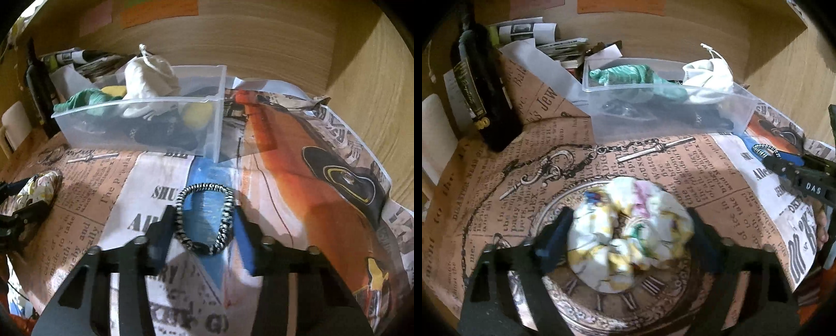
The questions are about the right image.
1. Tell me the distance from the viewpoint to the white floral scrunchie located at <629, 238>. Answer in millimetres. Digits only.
89
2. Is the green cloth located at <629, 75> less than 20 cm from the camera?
yes
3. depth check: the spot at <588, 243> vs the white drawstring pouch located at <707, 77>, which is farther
white drawstring pouch located at <707, 77>
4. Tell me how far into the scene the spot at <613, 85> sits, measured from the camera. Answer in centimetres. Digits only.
13.3
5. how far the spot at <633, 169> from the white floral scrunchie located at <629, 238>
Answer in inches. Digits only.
3.2
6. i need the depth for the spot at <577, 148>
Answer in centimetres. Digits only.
17.8
